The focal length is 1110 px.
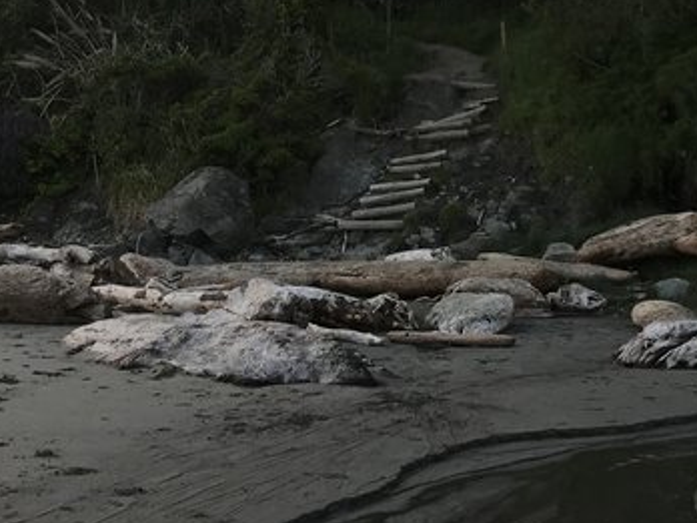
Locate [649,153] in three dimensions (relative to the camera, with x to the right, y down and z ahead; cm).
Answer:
(373, -133, 1343)

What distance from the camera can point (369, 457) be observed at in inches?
187

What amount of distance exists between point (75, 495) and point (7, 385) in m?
2.20

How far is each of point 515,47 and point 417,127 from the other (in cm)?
207

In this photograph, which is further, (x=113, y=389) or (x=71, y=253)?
(x=71, y=253)

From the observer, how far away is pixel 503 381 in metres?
6.58

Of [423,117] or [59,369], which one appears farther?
[423,117]

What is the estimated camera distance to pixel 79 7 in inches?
873

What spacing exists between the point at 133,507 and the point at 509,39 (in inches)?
640

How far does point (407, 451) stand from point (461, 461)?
239 millimetres

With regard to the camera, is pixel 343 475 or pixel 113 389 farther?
pixel 113 389

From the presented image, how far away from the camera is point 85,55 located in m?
20.0

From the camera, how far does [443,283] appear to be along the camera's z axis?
10591 mm

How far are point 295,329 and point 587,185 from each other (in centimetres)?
803

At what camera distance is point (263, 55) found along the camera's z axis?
750 inches

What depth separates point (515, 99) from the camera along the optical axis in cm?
1628

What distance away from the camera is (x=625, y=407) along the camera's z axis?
567cm

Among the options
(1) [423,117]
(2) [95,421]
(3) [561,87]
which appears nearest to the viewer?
(2) [95,421]

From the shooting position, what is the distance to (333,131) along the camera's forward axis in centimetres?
1783

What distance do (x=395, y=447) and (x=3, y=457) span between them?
1595mm

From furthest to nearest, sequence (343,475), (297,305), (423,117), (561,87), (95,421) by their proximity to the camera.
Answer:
(423,117)
(561,87)
(297,305)
(95,421)
(343,475)

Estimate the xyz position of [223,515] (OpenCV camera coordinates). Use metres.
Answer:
(-0.43, 0.87, 4.01)

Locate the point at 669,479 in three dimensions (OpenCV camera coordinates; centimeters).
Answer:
(127, 85, 439)
